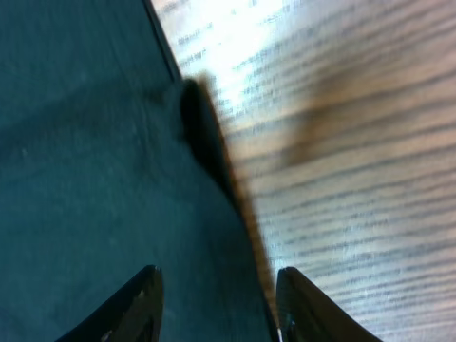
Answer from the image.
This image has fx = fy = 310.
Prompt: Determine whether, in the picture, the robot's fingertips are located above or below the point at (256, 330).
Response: above

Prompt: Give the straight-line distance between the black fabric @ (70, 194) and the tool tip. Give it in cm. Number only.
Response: 9.6

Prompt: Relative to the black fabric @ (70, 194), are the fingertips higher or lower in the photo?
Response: lower

